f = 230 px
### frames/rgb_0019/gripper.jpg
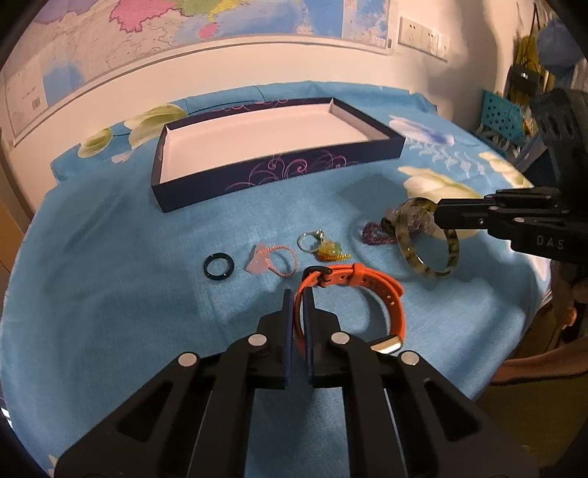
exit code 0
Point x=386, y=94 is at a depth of 18.3 inches.
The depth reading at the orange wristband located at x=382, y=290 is 5.3 inches.
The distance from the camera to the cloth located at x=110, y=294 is 5.0 inches.
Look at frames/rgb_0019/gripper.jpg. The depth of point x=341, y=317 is 5.2 inches.
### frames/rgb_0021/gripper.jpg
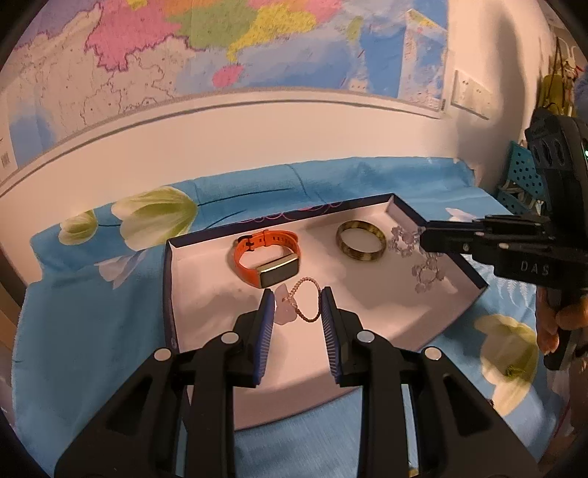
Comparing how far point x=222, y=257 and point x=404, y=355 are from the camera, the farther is point x=222, y=257.
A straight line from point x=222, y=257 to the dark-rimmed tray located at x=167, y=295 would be 3.1 inches long.
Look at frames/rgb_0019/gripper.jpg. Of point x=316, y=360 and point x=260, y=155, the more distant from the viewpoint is point x=260, y=155.
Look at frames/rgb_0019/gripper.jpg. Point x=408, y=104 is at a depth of 19.8 inches.
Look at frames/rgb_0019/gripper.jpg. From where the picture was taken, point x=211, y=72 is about 12.5 inches away.
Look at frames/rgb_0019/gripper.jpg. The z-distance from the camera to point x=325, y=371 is 2.6 inches.
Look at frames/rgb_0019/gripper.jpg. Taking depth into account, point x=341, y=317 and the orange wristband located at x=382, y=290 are 1.2 inches apart.
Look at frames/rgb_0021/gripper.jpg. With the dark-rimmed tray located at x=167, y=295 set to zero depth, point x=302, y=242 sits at 3.5 inches.
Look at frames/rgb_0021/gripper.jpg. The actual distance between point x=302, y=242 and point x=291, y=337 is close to 4.4 inches.
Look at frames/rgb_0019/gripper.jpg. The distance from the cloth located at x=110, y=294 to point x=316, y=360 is 6.3 inches.
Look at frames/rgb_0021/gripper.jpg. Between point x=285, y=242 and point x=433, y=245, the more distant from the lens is point x=285, y=242.
